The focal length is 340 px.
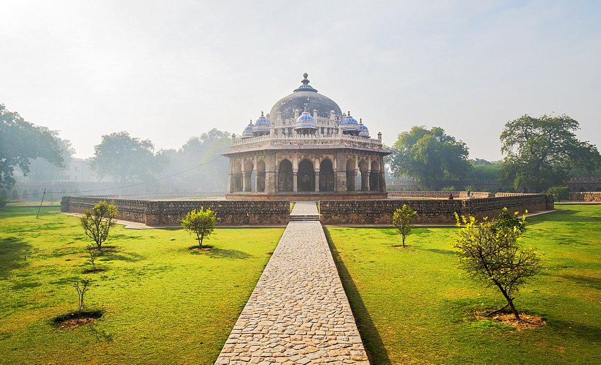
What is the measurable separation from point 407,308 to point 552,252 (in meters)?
7.15

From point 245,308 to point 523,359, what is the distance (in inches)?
146

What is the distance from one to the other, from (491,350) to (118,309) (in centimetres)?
560

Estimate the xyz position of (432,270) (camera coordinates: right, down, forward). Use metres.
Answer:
(3.15, 2.09, 8.00)

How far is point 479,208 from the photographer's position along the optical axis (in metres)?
17.1

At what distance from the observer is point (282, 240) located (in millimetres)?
11328

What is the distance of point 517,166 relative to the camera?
1570 inches

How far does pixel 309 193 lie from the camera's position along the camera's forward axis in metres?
26.7

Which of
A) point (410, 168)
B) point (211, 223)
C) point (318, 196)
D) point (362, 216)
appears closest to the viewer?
point (211, 223)

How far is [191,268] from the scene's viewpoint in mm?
8312

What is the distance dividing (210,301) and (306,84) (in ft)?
110

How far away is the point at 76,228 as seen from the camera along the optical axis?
16391 mm

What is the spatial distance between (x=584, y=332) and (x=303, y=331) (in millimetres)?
3871

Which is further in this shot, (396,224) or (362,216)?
(362,216)

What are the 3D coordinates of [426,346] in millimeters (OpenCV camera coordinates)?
(1615, 2104, 4301)

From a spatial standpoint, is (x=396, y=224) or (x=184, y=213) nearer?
(x=396, y=224)

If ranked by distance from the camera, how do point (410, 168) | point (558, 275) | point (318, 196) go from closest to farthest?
point (558, 275) < point (318, 196) < point (410, 168)

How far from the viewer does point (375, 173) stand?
1220 inches

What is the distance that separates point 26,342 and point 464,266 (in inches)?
256

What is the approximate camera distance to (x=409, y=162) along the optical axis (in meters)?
51.2

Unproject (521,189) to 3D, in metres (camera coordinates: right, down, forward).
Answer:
(26.32, 0.86, 39.84)

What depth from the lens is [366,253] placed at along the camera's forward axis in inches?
390

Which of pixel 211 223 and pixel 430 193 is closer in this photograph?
pixel 211 223
